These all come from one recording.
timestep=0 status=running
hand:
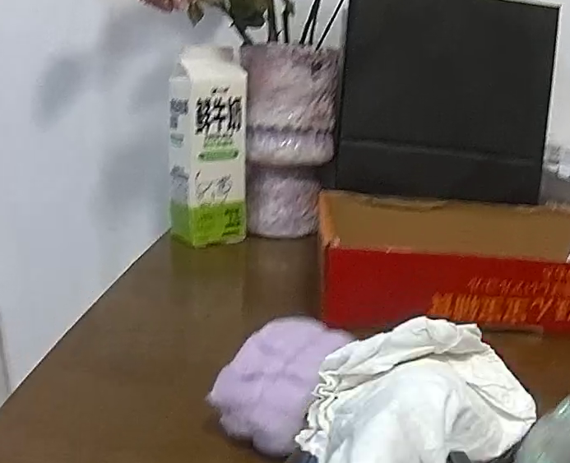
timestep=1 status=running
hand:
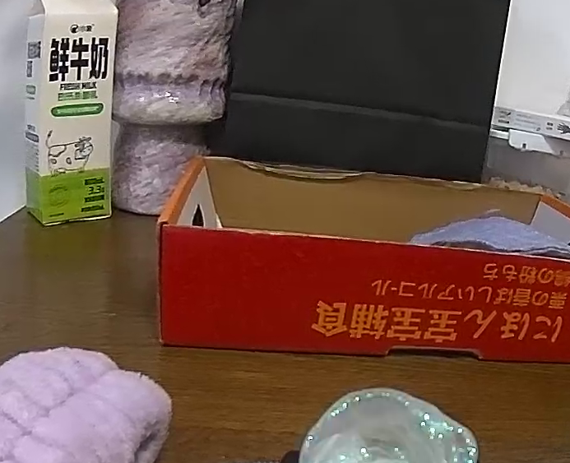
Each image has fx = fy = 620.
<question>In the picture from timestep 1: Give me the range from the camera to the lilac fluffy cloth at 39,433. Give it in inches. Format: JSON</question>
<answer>{"value_in": 6.9}</answer>
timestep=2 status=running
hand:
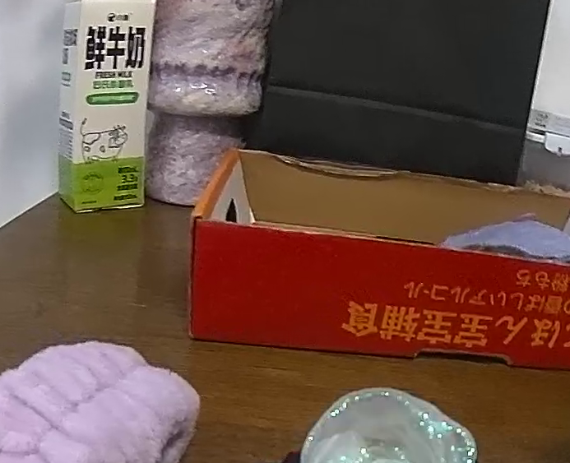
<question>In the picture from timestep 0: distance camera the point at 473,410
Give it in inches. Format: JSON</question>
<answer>{"value_in": 6.2}</answer>
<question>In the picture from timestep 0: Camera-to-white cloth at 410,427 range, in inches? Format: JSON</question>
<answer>{"value_in": 5.5}</answer>
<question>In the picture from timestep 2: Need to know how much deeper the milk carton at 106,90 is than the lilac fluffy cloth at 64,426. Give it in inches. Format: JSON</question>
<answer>{"value_in": 14.6}</answer>
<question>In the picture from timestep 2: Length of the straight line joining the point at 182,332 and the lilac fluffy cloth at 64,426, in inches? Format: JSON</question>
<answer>{"value_in": 7.1}</answer>
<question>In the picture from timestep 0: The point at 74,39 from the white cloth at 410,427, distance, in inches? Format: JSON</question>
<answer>{"value_in": 34.7}</answer>
